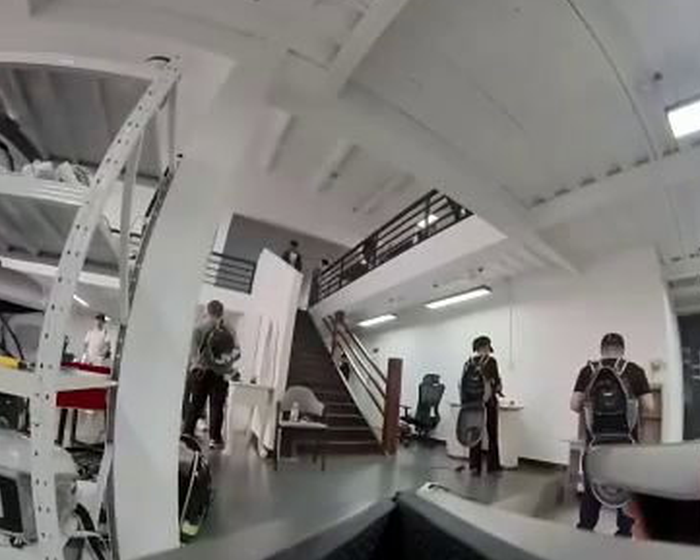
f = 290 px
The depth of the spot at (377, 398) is 12.1 ft.
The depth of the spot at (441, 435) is 11.9 ft.
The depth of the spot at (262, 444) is 8.3 ft.
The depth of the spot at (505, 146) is 6.0 ft.
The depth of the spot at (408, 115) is 6.0 ft.
